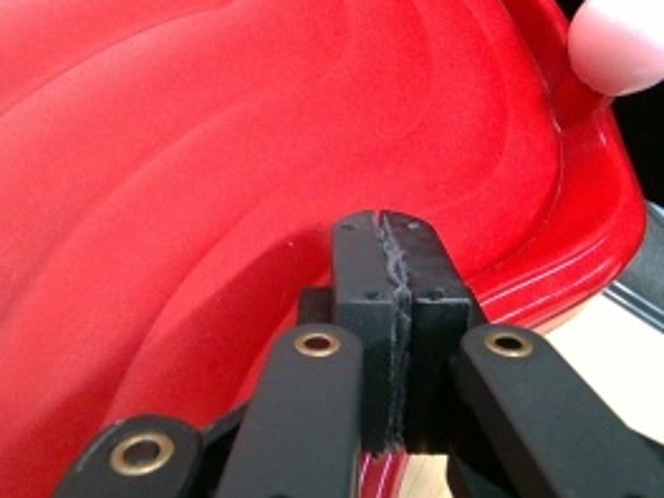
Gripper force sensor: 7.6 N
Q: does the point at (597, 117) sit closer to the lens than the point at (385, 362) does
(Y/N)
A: N.
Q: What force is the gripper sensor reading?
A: 7.6 N
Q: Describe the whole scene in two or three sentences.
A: A black two-jaw gripper with its jaws closed is in front of a large, glossy red object with curved ridges and a rounded corner. A smooth, rounded pinkish shape is at the top right corner. Part of a pale surface and something dark grey can be seen at the right.
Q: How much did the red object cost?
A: Can't tell from the photo.
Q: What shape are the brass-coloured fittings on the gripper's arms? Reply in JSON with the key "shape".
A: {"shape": "round ring"}
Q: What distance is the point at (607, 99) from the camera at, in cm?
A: 16.1
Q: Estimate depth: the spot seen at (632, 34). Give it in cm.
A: 14.1
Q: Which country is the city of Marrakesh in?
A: Marrakesh is in Morocco.
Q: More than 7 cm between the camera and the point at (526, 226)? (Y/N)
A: Y.
